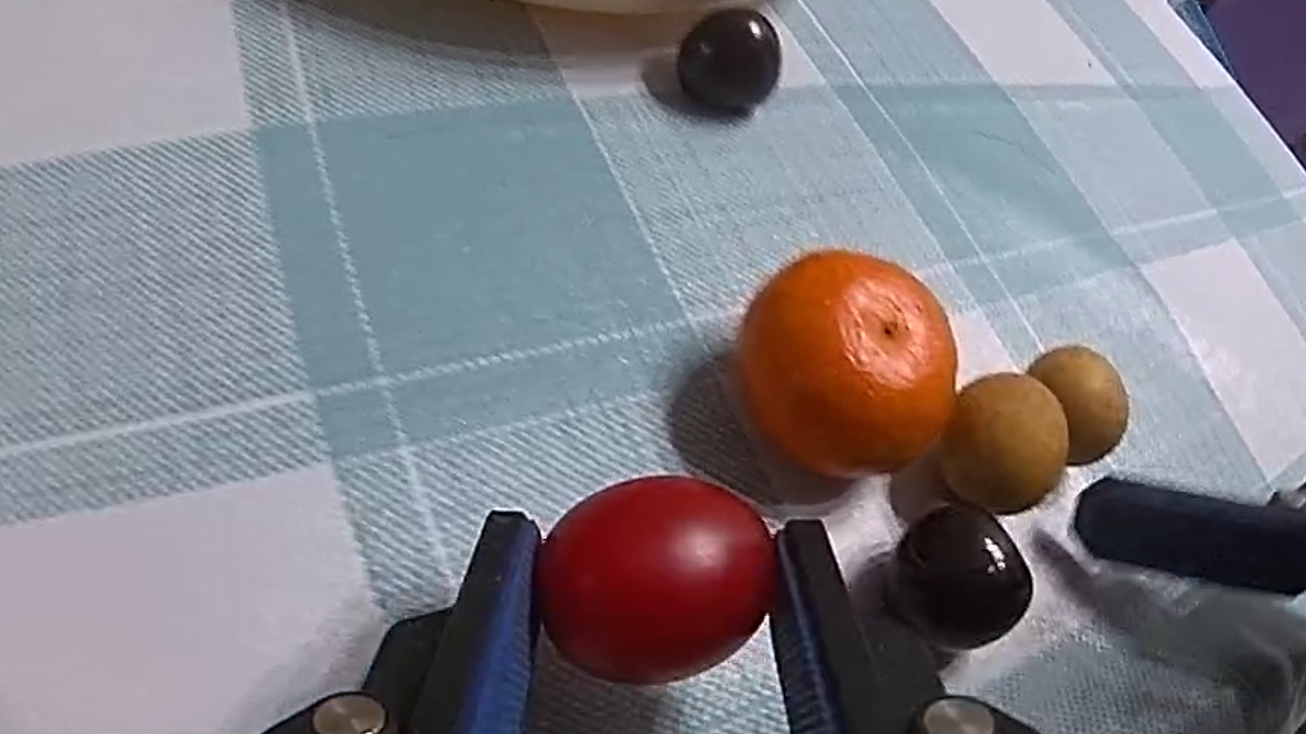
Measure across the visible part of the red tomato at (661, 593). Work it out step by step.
True size ≈ 2.6 cm
Edges: (624, 482), (688, 675)
Size in pixels = √((688 − 624)² + (675 − 482)²) = 203 px
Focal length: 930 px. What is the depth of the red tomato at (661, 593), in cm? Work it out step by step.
Distance = focal length × true size ÷ size in pixels = 930 × 2.6 ÷ 203 = 11.9 cm
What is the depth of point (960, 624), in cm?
14.3
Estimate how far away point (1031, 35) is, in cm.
31.2
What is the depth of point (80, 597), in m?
0.113
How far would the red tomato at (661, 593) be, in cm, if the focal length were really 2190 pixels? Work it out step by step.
Distance = focal length × true size ÷ size in pixels = 2190 × 2.6 ÷ 203 = 28.0 cm
